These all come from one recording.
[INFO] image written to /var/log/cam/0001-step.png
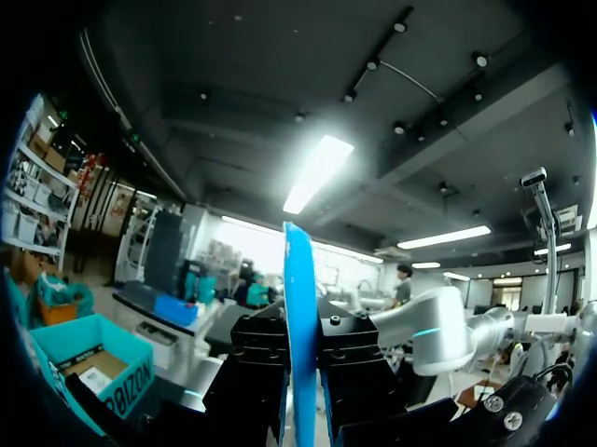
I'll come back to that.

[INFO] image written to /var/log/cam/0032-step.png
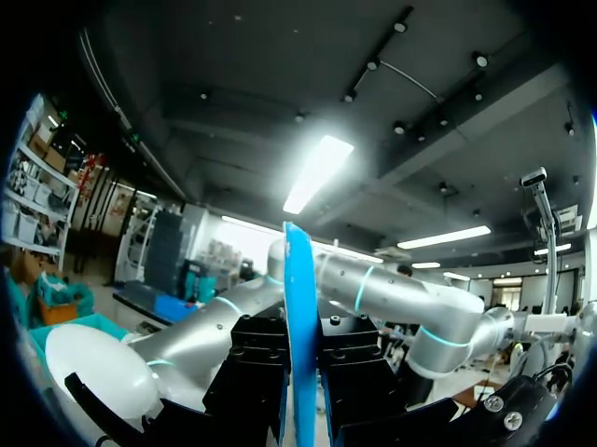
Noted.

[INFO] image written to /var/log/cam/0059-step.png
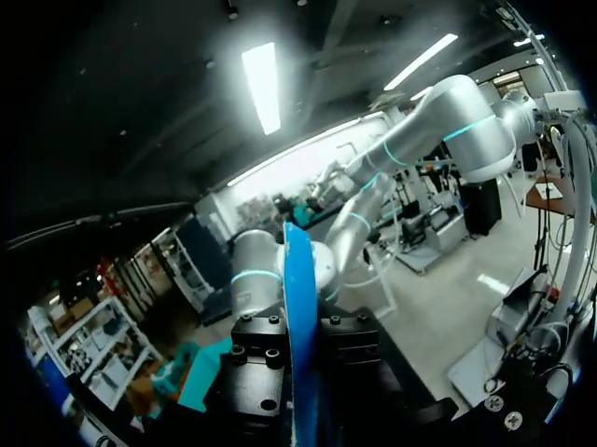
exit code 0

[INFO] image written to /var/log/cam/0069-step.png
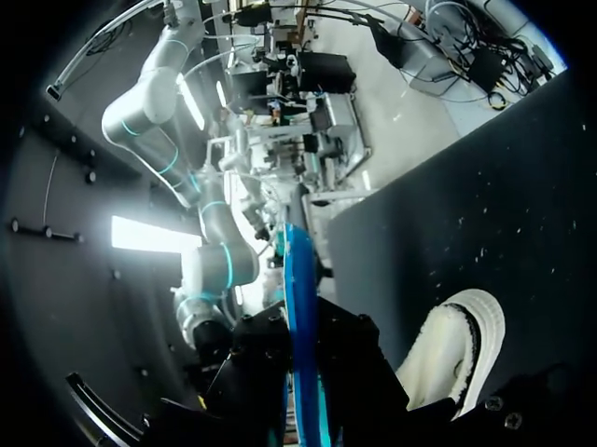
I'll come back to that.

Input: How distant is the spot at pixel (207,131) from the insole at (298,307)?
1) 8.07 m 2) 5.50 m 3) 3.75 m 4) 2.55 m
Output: 2)
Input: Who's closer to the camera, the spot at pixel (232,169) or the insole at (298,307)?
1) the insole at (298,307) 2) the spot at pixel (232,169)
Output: 1)
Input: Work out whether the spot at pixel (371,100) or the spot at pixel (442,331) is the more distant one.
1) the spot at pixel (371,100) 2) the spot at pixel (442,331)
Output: 1)
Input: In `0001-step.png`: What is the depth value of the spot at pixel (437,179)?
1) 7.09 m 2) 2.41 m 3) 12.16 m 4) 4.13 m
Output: 2)
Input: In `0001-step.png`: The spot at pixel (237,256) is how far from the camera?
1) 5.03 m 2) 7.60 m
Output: 1)
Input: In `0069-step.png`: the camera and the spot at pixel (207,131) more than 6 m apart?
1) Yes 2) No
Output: 2)
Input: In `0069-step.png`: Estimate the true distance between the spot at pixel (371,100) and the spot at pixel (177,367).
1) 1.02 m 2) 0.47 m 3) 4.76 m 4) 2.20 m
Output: 3)
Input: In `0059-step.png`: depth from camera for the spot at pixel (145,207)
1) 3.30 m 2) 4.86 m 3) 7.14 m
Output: 1)
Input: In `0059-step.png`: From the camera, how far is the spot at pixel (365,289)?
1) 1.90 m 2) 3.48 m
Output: 1)
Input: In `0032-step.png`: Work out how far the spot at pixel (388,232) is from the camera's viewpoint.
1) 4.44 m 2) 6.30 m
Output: 1)
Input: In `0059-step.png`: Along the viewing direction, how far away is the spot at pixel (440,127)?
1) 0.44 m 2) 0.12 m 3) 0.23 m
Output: 3)
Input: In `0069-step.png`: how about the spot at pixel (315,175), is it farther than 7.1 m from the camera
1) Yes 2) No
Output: 2)
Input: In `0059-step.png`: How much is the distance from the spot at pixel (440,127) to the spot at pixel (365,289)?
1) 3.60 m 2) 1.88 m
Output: 2)
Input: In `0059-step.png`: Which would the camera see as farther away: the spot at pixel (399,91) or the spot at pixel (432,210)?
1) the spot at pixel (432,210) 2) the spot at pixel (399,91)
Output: 2)
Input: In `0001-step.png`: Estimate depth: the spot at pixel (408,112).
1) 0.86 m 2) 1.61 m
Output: 2)
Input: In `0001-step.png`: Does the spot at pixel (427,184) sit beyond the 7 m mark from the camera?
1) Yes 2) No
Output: 2)
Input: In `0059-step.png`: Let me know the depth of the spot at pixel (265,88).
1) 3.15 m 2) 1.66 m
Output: 2)
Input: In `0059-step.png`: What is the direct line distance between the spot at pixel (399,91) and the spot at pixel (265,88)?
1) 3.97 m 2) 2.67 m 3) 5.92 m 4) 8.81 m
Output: 1)
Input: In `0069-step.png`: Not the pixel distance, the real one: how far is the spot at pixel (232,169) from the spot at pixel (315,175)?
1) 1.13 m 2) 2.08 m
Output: 2)
